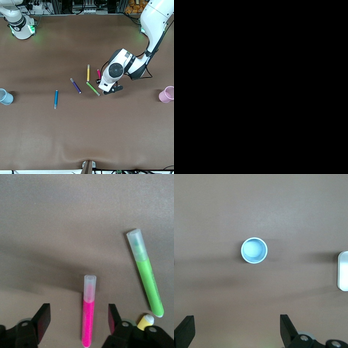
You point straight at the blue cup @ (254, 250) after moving 42mm to the right and 69mm up.
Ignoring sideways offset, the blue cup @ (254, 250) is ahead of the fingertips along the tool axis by 432mm.
